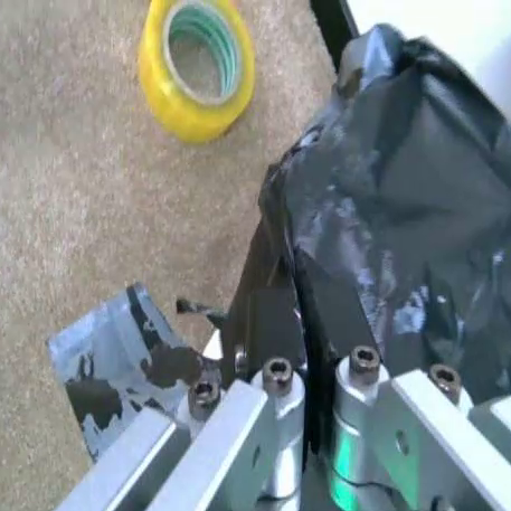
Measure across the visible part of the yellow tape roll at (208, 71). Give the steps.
True size ~ 12.8 cm
Opposite edges: (139, 71), (254, 71)
Apparent size = 254 - 139 = 115 px
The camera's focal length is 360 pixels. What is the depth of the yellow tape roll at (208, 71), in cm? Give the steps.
Depth = focal length * true size / apparent size = 360 * 12.8 / 115 = 40.1 cm
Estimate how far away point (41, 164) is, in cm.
33.7
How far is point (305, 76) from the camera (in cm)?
50.4
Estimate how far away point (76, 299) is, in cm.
34.8
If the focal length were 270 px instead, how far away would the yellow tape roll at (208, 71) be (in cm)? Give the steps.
Depth = focal length * true size / apparent size = 270 * 12.8 / 115 = 30.1 cm
